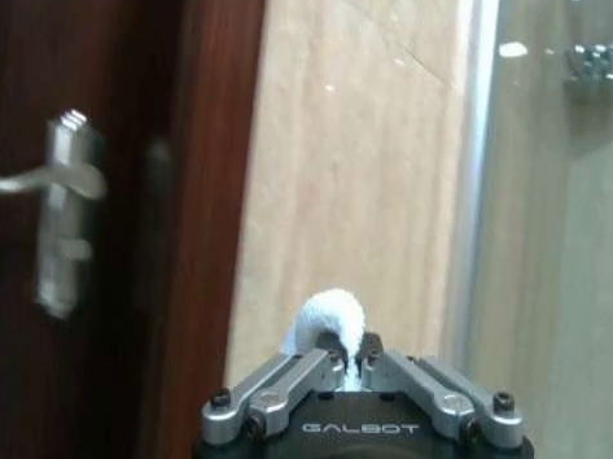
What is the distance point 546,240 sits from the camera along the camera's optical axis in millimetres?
664

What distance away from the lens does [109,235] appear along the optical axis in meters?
0.413

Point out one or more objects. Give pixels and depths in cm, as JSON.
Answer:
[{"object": "towel", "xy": [331, 318], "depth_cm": 17.7}]

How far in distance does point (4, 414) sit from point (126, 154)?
19.5 centimetres

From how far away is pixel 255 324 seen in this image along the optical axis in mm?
430

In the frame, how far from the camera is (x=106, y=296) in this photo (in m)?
0.415

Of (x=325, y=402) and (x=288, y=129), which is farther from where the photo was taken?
(x=288, y=129)

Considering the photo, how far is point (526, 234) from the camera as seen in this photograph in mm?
684

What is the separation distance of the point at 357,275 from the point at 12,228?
35.1cm

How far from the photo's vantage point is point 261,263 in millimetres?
428

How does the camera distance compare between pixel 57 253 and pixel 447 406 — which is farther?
pixel 57 253

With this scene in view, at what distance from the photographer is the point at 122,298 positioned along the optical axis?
42.4cm

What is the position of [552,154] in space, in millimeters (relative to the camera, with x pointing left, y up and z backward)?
(-406, 92, -671)

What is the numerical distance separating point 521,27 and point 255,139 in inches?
21.94

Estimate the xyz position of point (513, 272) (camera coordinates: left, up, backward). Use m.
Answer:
(-0.347, -0.054, -0.691)

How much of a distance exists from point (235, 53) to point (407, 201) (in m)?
0.301

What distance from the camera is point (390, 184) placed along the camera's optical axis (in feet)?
1.824

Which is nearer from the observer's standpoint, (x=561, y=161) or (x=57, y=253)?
(x=57, y=253)
